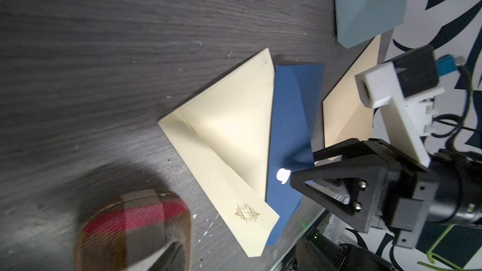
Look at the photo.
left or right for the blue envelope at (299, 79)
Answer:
The blue envelope at (299, 79)? right.
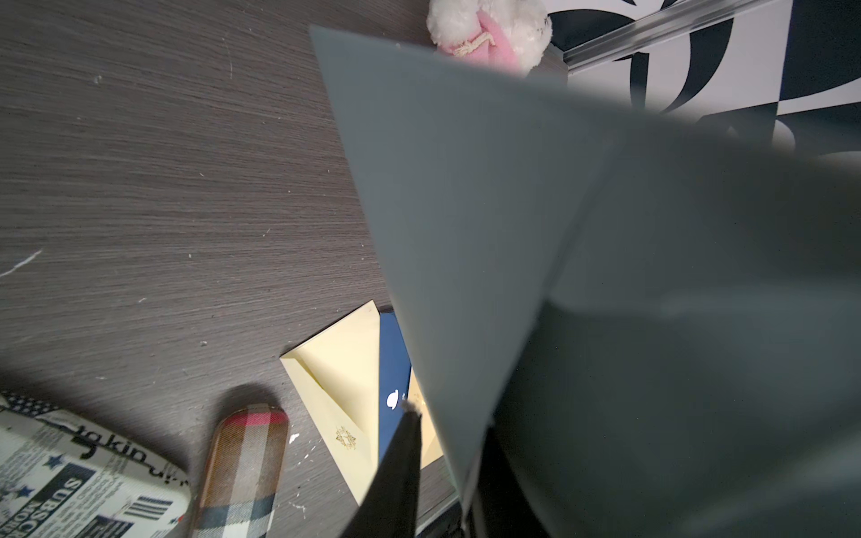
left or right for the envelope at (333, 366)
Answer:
The envelope at (333, 366)? left.
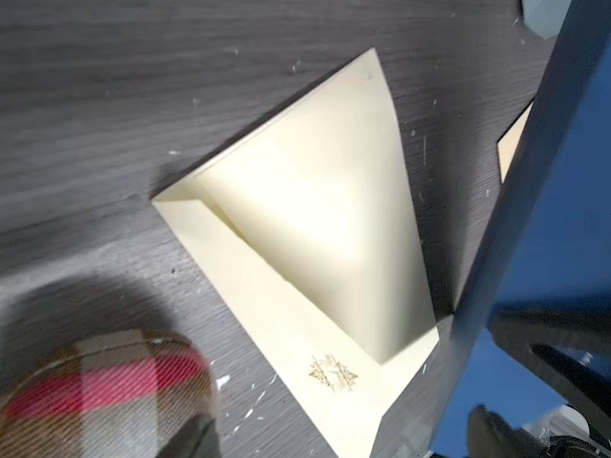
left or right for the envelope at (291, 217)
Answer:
The envelope at (291, 217)? left.
